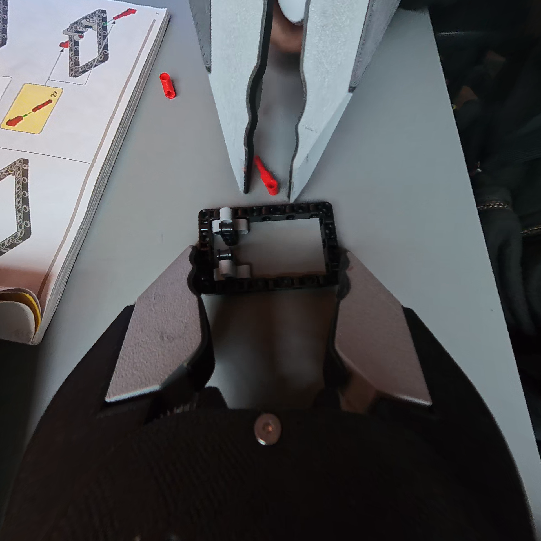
Which of point (185, 238) and point (468, 59) is at the greater distance from the camera? Tell me briefly. Depth comparison of point (185, 238) and point (468, 59): the farther is point (468, 59).
Is point (509, 407) more in the foreground than point (279, 468)? (Y/N) N
Give me the direct distance from point (418, 303) to point (39, 301). (in centimetres) Tell me briefly. Measured in 3D, the distance from point (418, 303) to point (39, 301) is 23.1 cm.
